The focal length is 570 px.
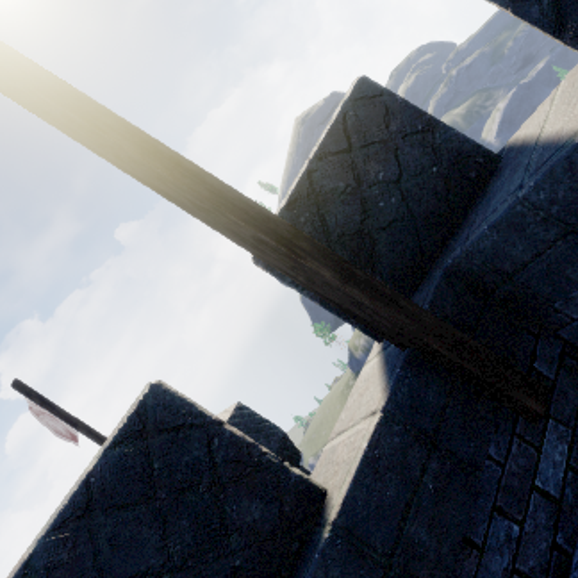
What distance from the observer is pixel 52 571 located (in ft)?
8.22

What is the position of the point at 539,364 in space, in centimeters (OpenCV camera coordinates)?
(132, 37, 303)

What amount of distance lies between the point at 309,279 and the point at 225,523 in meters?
1.13

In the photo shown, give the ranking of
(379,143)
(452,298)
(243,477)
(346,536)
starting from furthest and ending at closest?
1. (379,143)
2. (452,298)
3. (243,477)
4. (346,536)

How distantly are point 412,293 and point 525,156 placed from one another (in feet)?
3.66

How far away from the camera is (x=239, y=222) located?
284cm

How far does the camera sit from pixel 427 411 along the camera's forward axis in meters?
2.79

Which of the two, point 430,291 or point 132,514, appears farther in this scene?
point 430,291

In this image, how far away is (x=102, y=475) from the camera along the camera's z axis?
2660mm

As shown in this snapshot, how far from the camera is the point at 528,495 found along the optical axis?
2.76 meters

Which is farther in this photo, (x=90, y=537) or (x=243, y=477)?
(x=243, y=477)

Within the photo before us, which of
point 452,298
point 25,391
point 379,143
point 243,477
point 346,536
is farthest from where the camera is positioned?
point 25,391

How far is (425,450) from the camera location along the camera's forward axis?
272cm

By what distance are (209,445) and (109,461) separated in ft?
1.42

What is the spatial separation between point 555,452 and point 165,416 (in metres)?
1.87

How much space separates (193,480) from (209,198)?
1.29 m

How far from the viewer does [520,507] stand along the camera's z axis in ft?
8.95

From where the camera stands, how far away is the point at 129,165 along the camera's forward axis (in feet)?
9.55

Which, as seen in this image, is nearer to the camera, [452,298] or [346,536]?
[346,536]

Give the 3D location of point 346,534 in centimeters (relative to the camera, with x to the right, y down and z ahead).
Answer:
(25, 96, 252)

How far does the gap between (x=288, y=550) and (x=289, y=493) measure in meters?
0.22

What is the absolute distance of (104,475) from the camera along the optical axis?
2.66 m

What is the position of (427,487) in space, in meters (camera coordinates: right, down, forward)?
(0.62, 0.84, 2.66)
